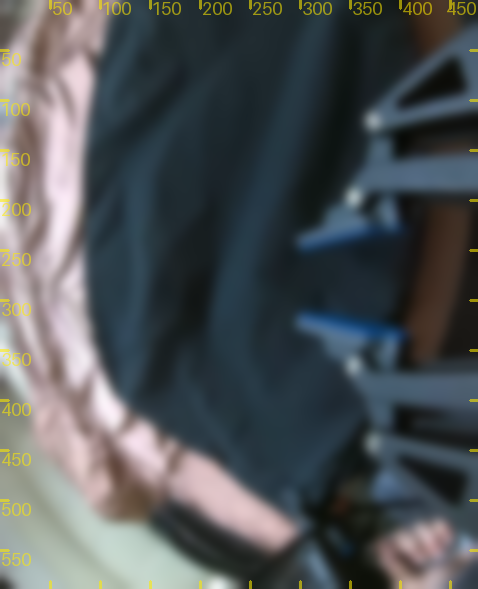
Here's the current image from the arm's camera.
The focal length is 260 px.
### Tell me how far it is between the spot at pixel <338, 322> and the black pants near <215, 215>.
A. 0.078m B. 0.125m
B.

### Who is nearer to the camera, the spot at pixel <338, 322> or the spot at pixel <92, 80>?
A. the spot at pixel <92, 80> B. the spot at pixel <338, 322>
B.

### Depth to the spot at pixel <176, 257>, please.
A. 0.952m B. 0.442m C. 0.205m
C.

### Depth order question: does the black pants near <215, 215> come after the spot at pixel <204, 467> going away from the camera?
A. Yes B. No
B.

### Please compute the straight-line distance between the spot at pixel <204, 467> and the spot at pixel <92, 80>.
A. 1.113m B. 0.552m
B.

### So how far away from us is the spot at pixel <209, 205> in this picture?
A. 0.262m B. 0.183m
B.

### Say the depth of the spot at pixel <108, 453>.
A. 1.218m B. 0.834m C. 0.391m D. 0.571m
D.

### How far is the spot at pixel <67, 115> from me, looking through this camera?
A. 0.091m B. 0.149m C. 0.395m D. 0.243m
D.

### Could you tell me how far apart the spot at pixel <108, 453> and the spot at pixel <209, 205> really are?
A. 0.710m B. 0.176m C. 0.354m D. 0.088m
A.

